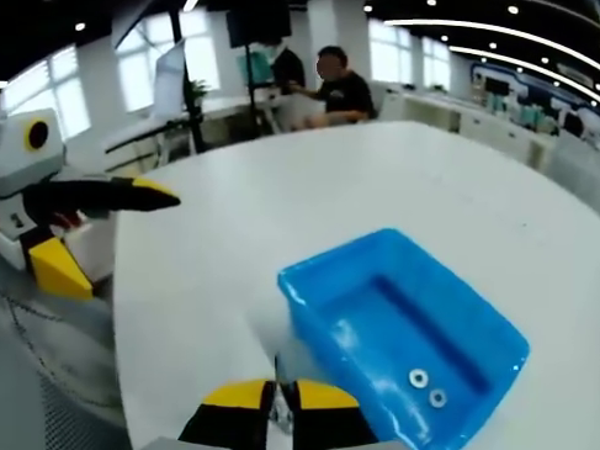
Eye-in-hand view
The segment joining the spot at (143, 297) and the blue container seen at (409, 338) has a length of 268 mm.
Measured from the camera, the blue container seen at (409, 338) is 191 mm away.
The distance from the camera to the spot at (176, 234) is 340 mm.
